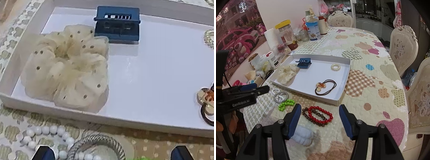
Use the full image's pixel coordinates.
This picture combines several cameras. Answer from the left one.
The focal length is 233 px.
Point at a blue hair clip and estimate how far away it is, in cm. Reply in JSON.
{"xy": [116, 24], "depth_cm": 32.1}
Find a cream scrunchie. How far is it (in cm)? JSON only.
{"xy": [68, 67], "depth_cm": 27.1}
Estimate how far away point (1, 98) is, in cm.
25.2
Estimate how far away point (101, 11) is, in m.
0.33
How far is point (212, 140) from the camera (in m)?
0.25
